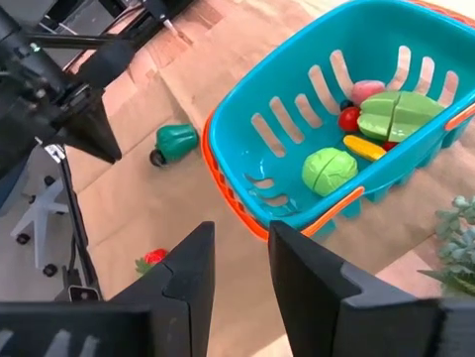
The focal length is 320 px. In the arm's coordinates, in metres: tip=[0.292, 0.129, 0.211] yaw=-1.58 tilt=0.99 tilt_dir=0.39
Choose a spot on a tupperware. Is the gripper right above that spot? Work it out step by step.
Tupperware: pixel (357, 129)
Going straight down, the gripper lands at: (358, 312)
Gap right in the picture: about 0.036 m
Gap up in the picture: about 0.176 m
Picture right, in the arm's axes = (cos(yaw), sin(yaw)) = (cos(-1.58), sin(-1.58)) = (-0.009, -1.000)
Picture up, in the arm's axes = (-sin(yaw), cos(yaw)) = (1.000, -0.009)
Move = gap right * picture right + gap up * picture up = 0.036 * (-0.009, -1.000) + 0.176 * (1.000, -0.009) = (0.176, -0.038) m
New position = tip + move = (0.292, 0.129) + (0.176, -0.038) = (0.468, 0.091) m
Distance to move = sqrt(0.176^2 + (-0.038)^2) = 0.180 m
Lined up (within 0.02 m)? 0.180 >= 0.02, so no
